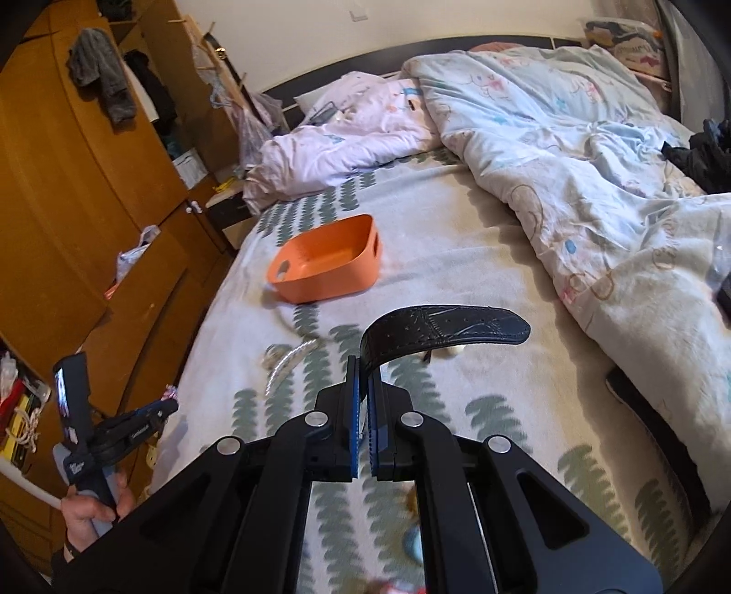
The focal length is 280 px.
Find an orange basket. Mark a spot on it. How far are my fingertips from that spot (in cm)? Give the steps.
Where the fingertips would meet: pixel (363, 371), depth: about 12.9 cm
Orange basket: pixel (328, 256), depth: about 56.6 cm
Forward = object depth - fingertip depth = 56.6 - 12.9 = 43.7 cm
Right of the fingertips: about -6.7 cm
Down from the fingertips: about -11.0 cm
Total distance = sqrt(forward^2 + right^2 + down^2) = sqrt(43.7^2 + (-6.7)^2 + (-11.0)^2) = 45.6 cm
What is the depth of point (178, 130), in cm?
133.9
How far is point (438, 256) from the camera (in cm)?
43.7
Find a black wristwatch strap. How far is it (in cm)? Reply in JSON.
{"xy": [407, 331], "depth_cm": 10.1}
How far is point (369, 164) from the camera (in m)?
0.79
